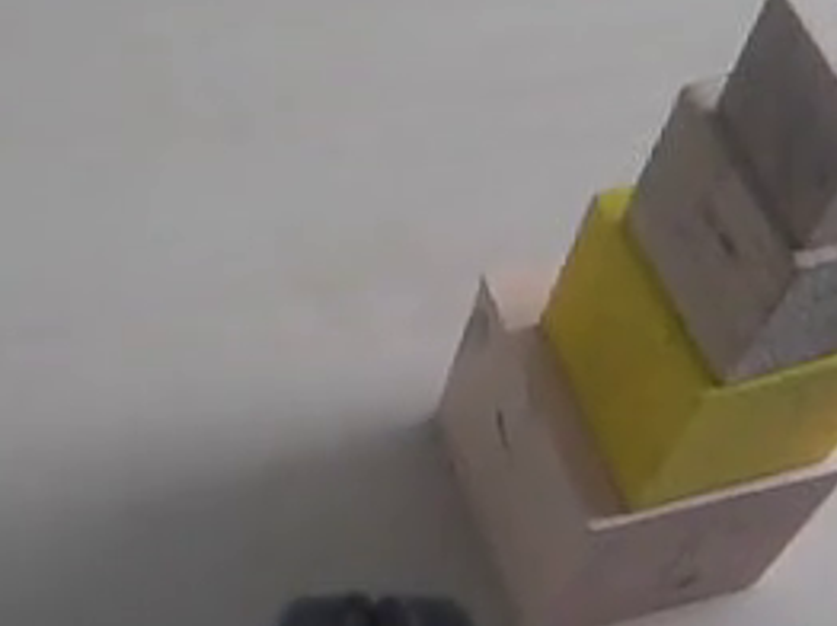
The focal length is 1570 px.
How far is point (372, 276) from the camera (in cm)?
53.2
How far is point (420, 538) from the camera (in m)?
0.479
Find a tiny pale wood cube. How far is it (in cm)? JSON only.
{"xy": [586, 560], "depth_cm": 41.7}
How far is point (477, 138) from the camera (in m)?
0.573
